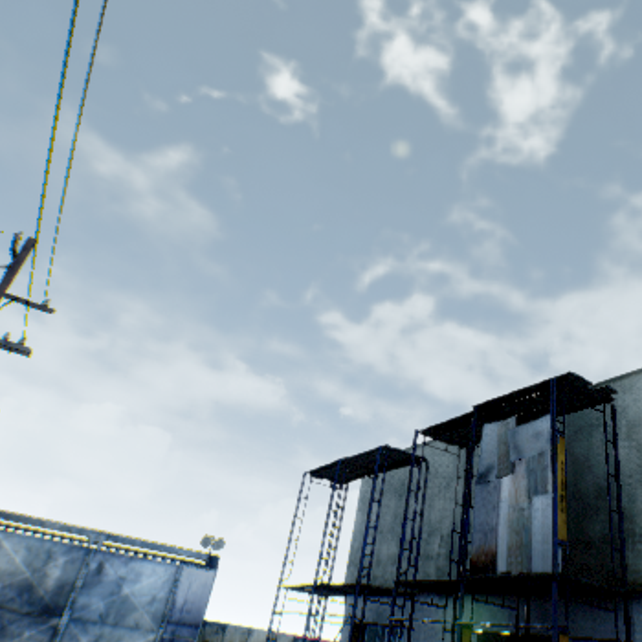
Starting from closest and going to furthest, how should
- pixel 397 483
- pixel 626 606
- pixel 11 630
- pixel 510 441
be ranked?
pixel 626 606, pixel 510 441, pixel 397 483, pixel 11 630

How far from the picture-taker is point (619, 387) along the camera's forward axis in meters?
15.1

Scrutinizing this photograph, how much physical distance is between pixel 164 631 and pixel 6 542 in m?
7.97

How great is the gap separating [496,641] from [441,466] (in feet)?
18.8

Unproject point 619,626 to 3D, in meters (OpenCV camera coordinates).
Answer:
(6.87, 6.88, 13.25)

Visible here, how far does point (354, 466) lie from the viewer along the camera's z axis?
79.6 ft

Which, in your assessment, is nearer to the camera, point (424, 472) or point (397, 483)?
point (424, 472)

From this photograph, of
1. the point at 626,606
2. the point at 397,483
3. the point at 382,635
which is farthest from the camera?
the point at 397,483

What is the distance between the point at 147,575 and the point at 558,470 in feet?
77.8

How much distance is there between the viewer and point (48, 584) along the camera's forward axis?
29.2 meters

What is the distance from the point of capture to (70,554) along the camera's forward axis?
29.9m

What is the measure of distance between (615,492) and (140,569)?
77.5 feet

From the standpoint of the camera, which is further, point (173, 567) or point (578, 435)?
point (173, 567)

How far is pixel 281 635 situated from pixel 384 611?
12206 millimetres

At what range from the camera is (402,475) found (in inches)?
946

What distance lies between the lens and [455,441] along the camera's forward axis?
747 inches

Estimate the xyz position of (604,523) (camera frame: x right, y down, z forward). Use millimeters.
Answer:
(7125, 4993, 14244)

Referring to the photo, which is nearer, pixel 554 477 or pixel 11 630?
pixel 554 477

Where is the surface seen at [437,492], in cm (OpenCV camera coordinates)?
(438, 602, 2139)

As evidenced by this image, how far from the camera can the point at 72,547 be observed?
1182 inches

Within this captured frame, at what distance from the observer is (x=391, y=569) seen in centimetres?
2246

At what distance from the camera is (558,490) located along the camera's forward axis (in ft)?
41.1

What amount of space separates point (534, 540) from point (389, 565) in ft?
35.8
